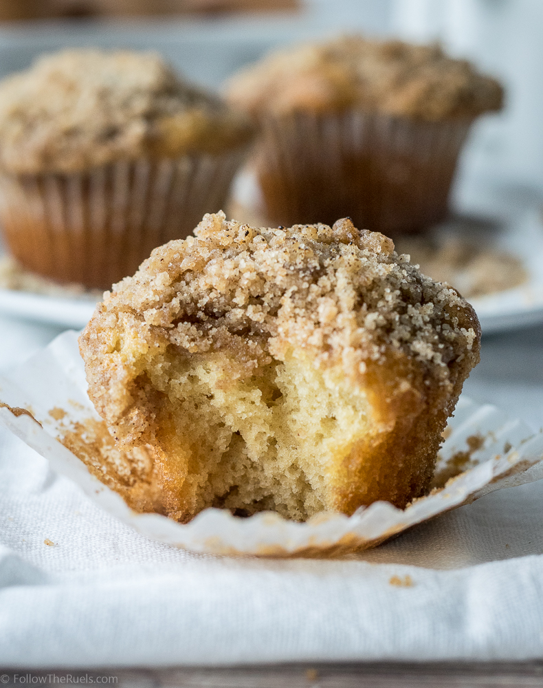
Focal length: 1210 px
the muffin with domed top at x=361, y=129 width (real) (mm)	68
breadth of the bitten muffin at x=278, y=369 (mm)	66
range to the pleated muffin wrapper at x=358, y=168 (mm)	348
